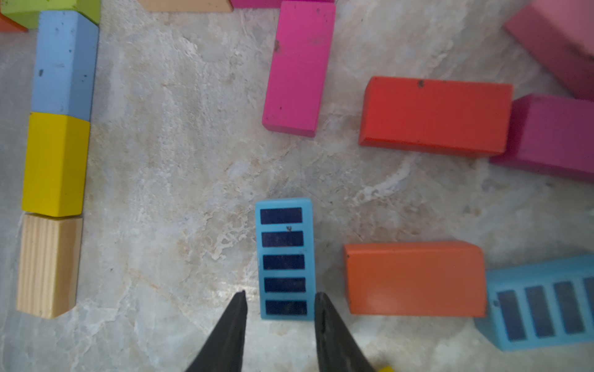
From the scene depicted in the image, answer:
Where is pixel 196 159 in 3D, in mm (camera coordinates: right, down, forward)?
(-55, -16, 132)

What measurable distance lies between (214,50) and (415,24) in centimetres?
11.6

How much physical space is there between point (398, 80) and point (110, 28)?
0.612 ft

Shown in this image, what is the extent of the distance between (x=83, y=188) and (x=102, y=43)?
0.09 m

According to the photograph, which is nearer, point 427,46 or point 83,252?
point 427,46

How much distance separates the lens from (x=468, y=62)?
0.11 meters

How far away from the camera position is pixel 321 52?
0.11m

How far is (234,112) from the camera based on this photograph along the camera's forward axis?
128mm

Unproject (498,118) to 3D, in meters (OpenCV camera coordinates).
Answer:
(0.097, -0.028, 0.094)

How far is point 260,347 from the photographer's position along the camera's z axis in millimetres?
126

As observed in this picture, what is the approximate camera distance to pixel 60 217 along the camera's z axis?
136 mm

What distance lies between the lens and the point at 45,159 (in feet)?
0.43

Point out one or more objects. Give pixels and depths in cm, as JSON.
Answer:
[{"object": "black-striped blue block", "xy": [284, 257], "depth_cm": 10.5}]

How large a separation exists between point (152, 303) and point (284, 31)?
0.17 meters

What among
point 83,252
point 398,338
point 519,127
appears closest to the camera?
point 519,127

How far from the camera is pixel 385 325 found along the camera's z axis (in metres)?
0.12

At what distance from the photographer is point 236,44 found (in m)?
0.13

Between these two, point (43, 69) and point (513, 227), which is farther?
point (43, 69)
